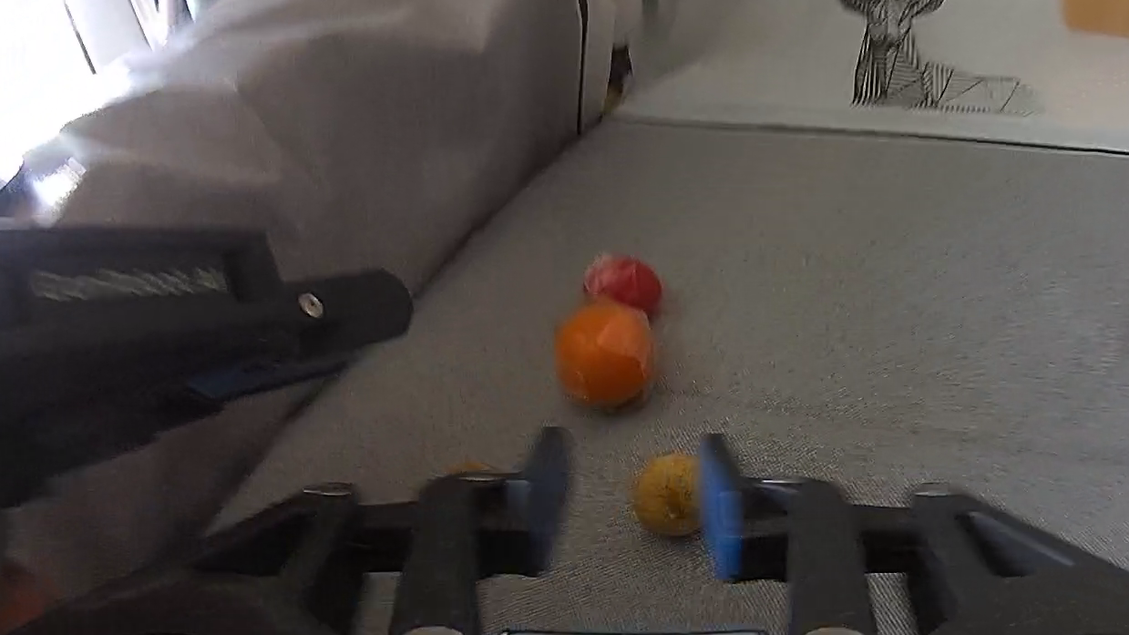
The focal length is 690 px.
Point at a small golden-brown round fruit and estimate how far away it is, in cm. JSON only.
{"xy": [664, 492], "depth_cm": 20.7}
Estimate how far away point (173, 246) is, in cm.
9.1
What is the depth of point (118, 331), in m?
0.079
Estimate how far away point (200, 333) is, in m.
0.092
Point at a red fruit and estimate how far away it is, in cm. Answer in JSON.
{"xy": [619, 278], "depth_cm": 28.3}
